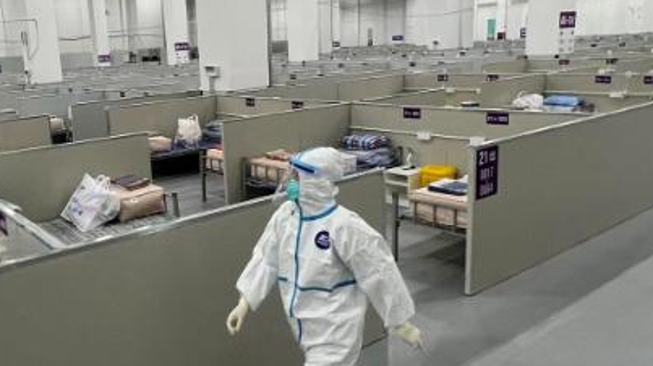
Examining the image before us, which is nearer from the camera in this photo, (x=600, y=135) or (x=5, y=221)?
(x=5, y=221)

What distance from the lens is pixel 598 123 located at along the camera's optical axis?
17.7 feet

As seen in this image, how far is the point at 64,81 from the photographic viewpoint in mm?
13131

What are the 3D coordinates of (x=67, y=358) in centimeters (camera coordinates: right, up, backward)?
(-101, -69, -225)

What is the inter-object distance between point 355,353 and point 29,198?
347 cm

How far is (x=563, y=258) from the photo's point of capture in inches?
206

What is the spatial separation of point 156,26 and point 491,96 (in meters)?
26.3

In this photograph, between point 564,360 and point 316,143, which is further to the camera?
point 316,143

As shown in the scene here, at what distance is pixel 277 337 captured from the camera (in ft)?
10.2

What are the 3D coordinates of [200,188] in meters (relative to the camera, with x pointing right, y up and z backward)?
(-1.62, -0.07, -7.71)

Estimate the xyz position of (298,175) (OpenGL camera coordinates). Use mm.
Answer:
(-110, 26, -2271)

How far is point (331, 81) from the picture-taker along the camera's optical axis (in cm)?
952

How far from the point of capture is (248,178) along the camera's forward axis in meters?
6.18

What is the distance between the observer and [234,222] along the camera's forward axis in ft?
9.35

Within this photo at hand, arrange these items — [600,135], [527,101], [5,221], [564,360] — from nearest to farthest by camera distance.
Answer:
[5,221] → [564,360] → [600,135] → [527,101]

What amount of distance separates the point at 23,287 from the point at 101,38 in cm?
2227

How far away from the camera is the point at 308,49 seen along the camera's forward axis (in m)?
15.6

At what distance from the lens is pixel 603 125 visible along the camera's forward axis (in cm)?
546

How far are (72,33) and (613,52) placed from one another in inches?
926

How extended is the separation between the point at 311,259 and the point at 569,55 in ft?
38.6

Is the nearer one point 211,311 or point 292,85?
point 211,311

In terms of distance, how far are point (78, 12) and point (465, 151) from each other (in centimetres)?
2759

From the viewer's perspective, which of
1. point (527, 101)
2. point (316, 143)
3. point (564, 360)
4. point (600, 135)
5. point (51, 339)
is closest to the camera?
point (51, 339)
